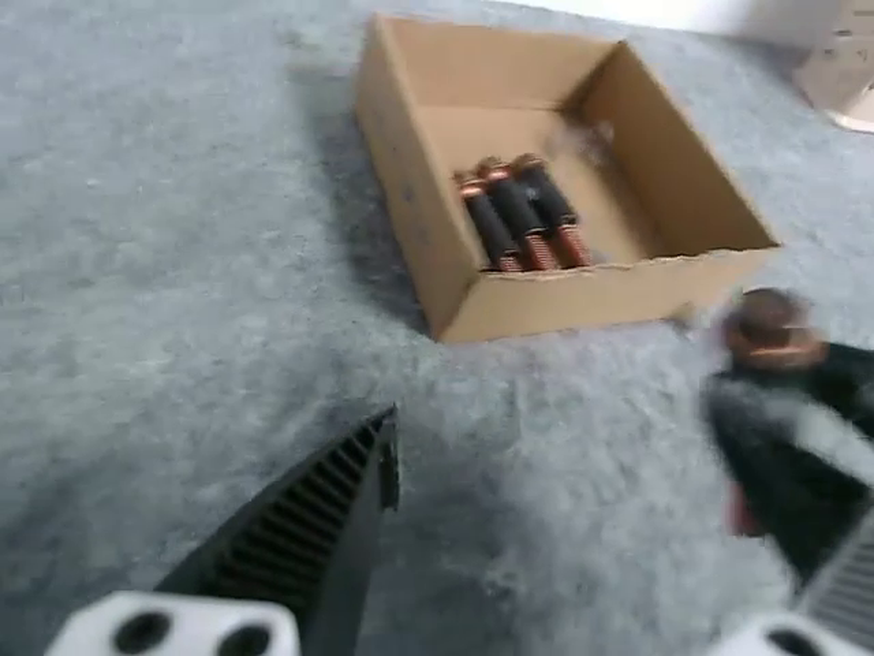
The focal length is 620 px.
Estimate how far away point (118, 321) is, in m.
0.221
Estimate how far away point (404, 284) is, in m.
0.266
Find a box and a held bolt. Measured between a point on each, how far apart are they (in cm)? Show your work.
Box: at (410, 164), depth: about 25.7 cm
Held bolt: at (765, 328), depth: about 12.5 cm
Gap across the image: about 10.3 cm
Depth gap = 25.7 - 12.5 = 13.2 cm
Distance = sqrt(gap across the image^2 + depth gap^2) = sqrt(10.3^2 + 13.2^2) = 16.7 cm
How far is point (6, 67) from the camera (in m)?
0.280
